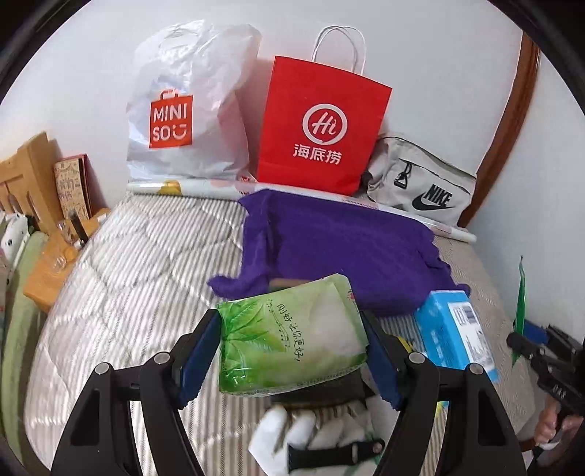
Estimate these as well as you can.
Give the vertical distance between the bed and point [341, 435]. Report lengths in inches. 0.0
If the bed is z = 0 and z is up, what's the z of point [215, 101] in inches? 7.1
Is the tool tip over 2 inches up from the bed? yes
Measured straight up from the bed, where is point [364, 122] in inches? 7.2
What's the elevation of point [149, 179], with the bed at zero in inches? 1.3
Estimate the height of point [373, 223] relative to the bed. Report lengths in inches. 0.7
